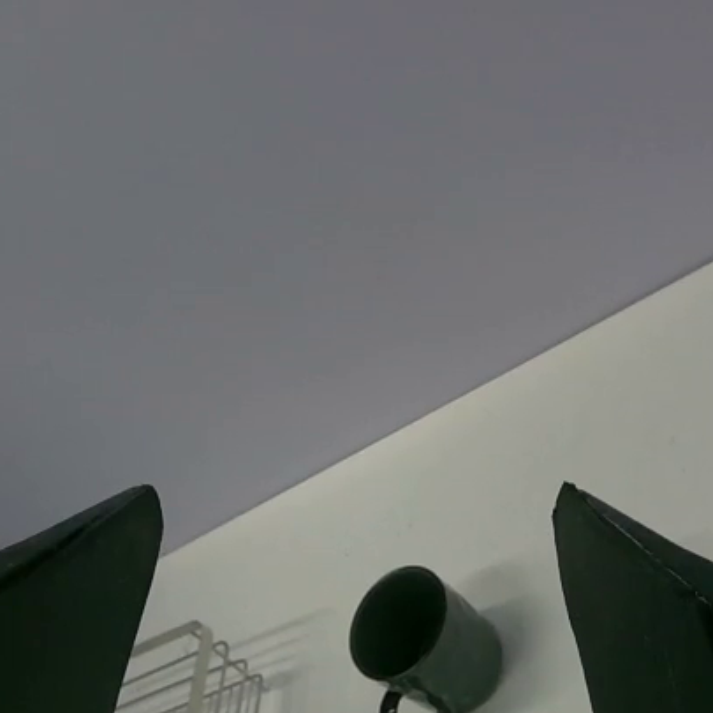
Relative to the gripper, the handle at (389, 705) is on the right.
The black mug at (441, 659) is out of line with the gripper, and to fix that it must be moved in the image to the left.
